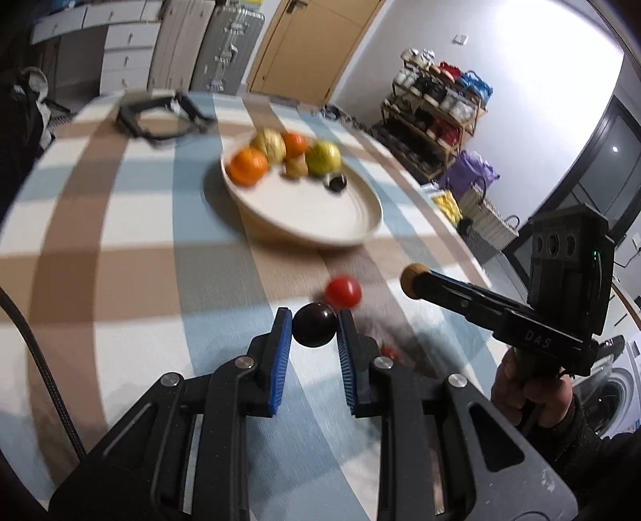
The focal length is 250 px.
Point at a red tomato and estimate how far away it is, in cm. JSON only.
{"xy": [343, 293], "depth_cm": 18.9}
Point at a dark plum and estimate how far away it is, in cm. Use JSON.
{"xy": [315, 325], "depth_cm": 11.9}
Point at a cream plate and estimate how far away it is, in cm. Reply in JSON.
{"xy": [353, 225], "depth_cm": 29.2}
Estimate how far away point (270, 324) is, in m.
0.173
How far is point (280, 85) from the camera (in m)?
2.022
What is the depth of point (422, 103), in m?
1.447
